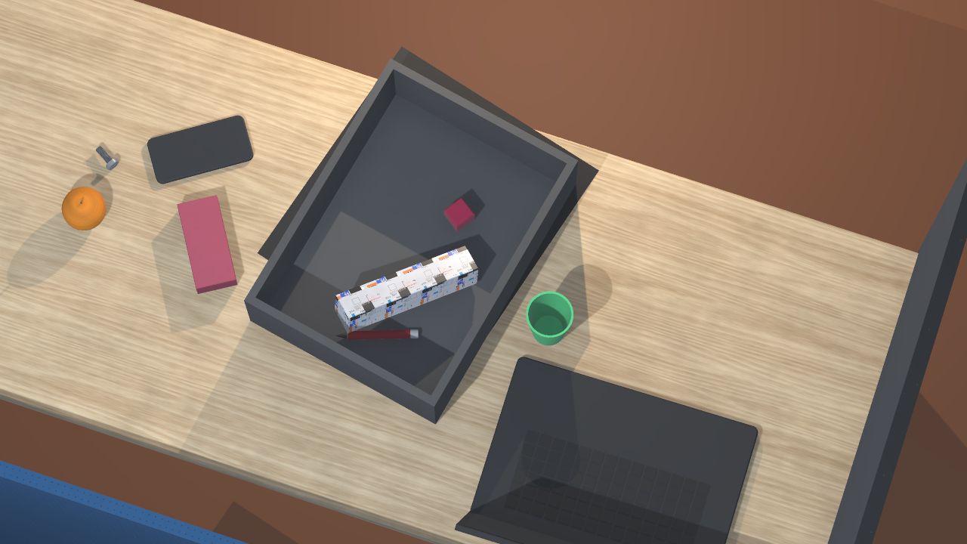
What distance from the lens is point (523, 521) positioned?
4341mm

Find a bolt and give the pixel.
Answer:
(107, 159)

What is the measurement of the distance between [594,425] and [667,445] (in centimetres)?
10.4

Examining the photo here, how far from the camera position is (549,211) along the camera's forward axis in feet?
14.283

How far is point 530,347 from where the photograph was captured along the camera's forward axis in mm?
4414

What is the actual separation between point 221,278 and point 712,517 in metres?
0.759

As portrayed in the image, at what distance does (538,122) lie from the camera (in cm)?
513.3

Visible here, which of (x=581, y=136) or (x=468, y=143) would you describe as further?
(x=581, y=136)

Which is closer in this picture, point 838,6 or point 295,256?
point 295,256

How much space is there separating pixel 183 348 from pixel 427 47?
0.947 metres

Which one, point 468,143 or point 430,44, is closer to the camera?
point 468,143

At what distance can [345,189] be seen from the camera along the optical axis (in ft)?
14.659

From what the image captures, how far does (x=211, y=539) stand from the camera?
4128 millimetres

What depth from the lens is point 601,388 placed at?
14.394 ft

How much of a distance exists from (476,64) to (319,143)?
28.45 inches

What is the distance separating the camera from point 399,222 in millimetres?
4456

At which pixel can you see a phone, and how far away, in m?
(200,149), 4.477 m

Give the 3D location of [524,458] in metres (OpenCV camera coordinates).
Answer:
(0.057, 0.258, 4.362)

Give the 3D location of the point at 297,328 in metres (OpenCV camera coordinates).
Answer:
(-0.254, 0.077, 4.298)
